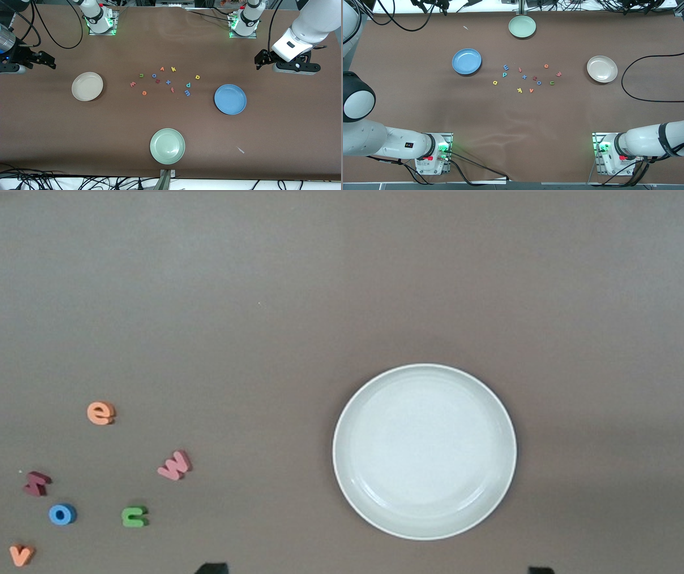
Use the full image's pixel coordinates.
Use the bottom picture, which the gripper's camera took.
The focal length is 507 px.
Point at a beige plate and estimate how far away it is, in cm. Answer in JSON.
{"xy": [423, 451], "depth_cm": 56.7}
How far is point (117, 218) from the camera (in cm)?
53.0
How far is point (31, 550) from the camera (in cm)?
59.0
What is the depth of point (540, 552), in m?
0.59
